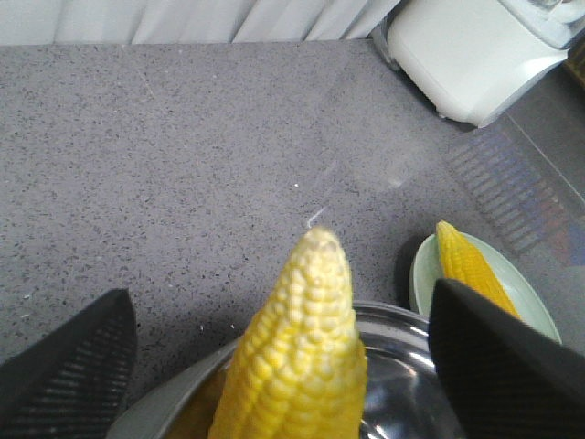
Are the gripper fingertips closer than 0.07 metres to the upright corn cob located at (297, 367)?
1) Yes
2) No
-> 1
